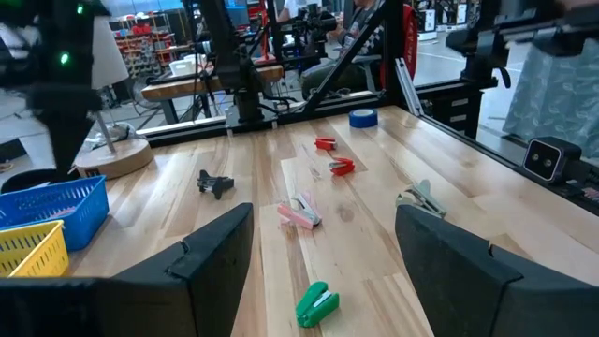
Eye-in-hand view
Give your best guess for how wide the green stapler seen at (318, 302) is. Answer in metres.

Around 0.025 metres across.

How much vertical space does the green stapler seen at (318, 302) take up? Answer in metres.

I'd say 0.017 metres.

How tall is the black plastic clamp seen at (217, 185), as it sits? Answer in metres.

It stands 0.020 metres high.

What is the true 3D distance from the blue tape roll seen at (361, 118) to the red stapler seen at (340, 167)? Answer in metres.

About 0.213 metres.

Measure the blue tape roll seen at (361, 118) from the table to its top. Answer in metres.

It's 0.024 metres tall.

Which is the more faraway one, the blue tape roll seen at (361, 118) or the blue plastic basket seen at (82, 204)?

The blue tape roll is more distant.

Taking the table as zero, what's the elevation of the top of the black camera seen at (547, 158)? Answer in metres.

It reaches 0.049 metres.

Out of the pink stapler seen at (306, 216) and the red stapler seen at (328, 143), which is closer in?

The pink stapler is closer to the camera.

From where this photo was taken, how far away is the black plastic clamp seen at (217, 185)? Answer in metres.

About 0.475 metres from the camera.

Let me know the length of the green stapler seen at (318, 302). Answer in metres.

0.036 metres, roughly.

